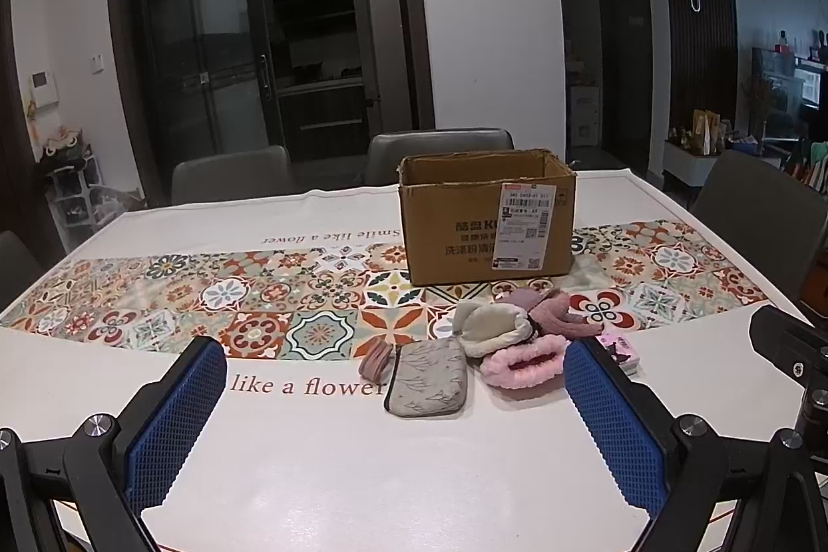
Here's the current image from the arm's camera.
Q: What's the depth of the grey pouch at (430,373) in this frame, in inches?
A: 15.7 inches
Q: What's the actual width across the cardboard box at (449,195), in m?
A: 0.230 metres
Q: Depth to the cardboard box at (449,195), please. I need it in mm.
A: 510 millimetres
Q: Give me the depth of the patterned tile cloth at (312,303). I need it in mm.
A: 565 millimetres
